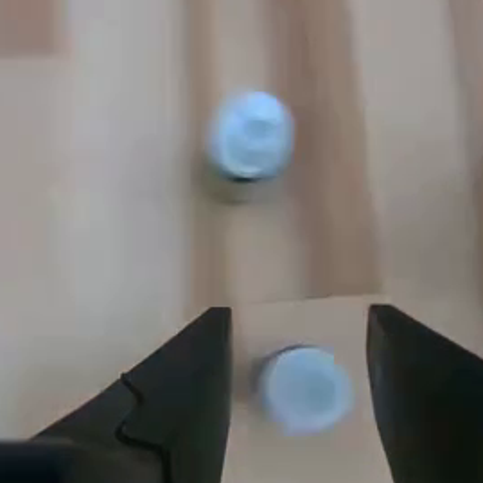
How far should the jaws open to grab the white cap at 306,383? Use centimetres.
About 1.9 centimetres
